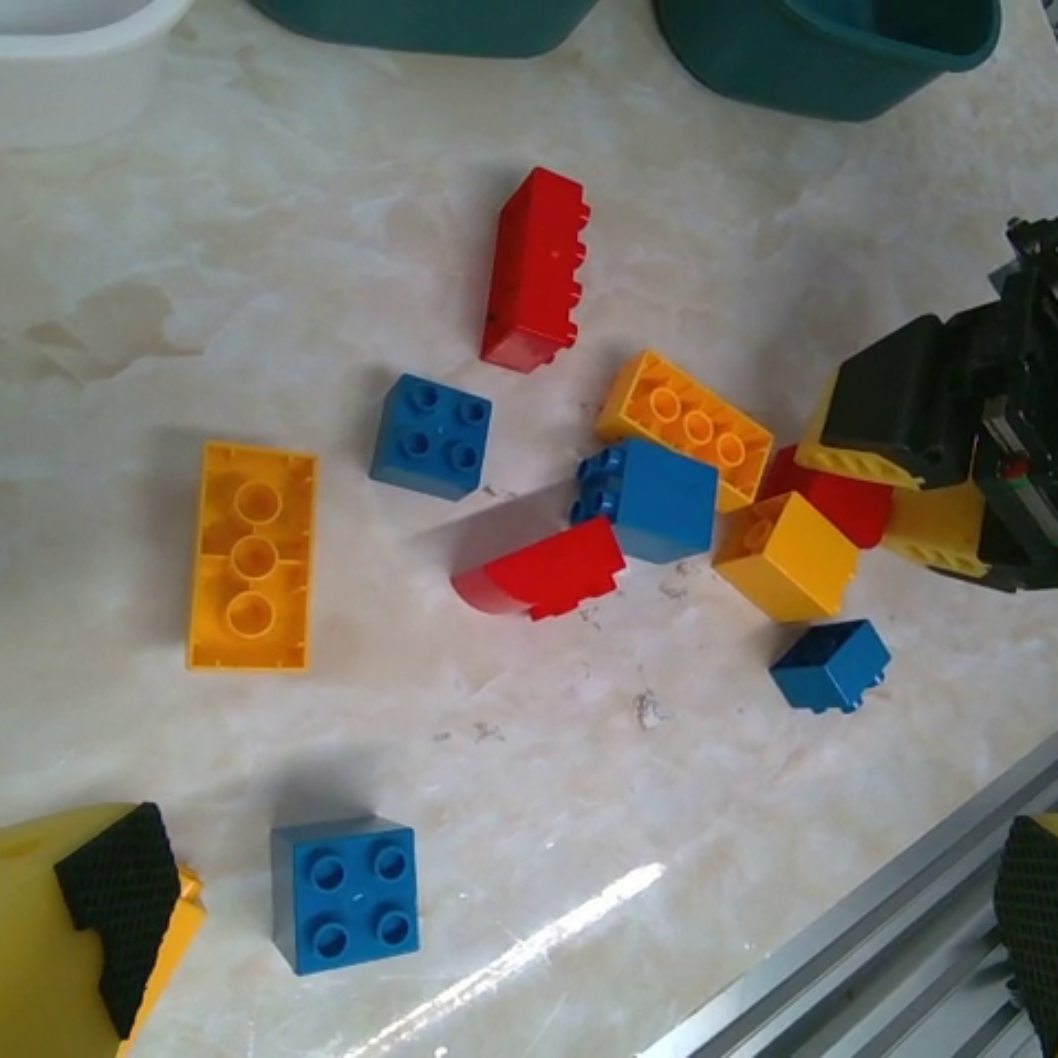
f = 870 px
The estimated distance from the blue lego @ <340, 876> to the blue four-stud plastic brick @ <433, 430> is 13.4 cm.
The true width of the blue four-stud plastic brick @ <433, 430> is 3.3 cm.
Of the blue four-stud plastic brick @ <433, 430> and the blue lego @ <340, 876>, the more distant from the viewpoint is the blue four-stud plastic brick.
